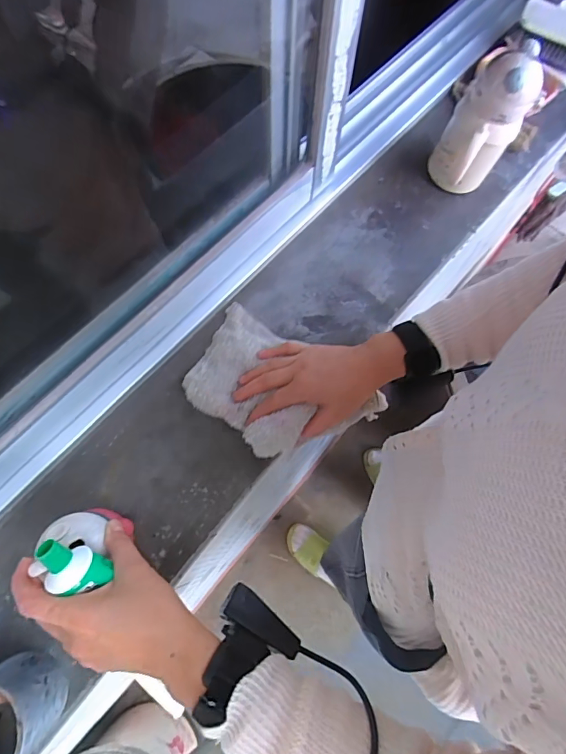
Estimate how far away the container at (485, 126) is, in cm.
54.6
